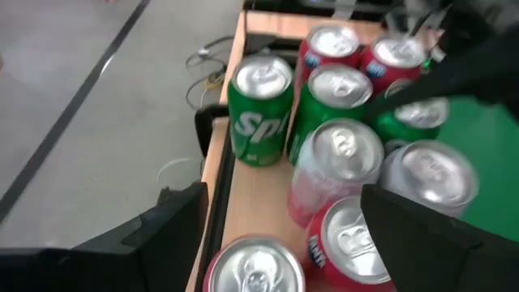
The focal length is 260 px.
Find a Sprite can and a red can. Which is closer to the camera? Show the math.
Sprite can: at (337, 89), depth ≈ 23.0 cm
Red can: at (343, 254), depth ≈ 15.7 cm
Comparison: 15.7 < 23.0
Closer to the camera: red can
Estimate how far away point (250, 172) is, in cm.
31.5
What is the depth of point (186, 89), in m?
1.57
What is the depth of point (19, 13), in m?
1.92
